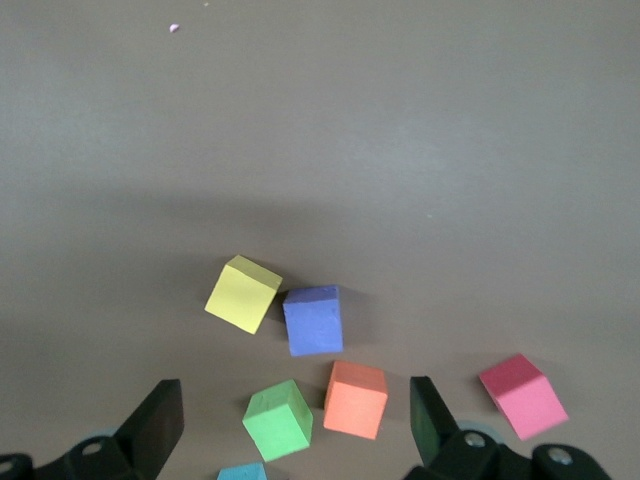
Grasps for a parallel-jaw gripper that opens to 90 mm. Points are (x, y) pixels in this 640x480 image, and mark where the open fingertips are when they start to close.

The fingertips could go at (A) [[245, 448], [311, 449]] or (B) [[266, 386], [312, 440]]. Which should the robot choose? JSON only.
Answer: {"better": "B", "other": "slips"}

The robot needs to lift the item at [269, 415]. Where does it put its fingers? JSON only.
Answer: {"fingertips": [[244, 407], [312, 410]]}

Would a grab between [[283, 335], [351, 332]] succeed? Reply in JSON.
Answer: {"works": true}

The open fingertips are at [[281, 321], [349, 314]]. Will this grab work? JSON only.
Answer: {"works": true}

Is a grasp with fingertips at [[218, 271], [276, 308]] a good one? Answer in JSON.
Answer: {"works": true}

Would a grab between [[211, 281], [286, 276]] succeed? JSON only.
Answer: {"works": true}

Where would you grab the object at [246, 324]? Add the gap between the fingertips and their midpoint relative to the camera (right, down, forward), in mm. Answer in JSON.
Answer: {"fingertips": [[215, 275], [278, 308]], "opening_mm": 83, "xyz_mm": [-89, 59, 454]}

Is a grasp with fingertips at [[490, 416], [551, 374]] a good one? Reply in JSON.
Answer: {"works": true}

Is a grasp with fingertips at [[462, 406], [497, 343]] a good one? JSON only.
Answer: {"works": false, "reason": "slips"}

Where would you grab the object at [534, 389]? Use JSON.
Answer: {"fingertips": [[488, 409], [550, 378]]}

